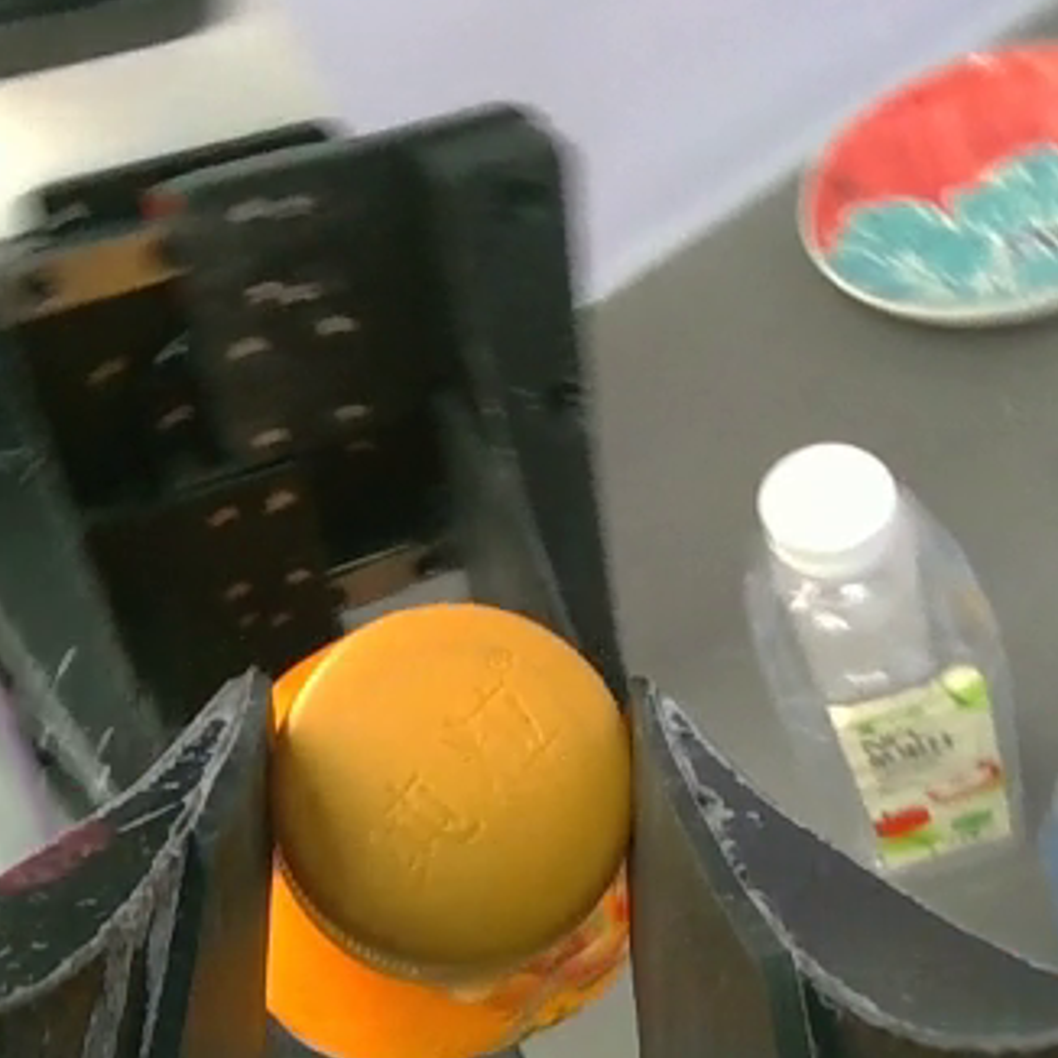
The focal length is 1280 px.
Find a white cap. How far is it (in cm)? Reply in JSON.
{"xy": [829, 498], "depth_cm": 39.0}
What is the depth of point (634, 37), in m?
0.792
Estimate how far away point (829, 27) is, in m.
0.839
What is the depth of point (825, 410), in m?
0.702
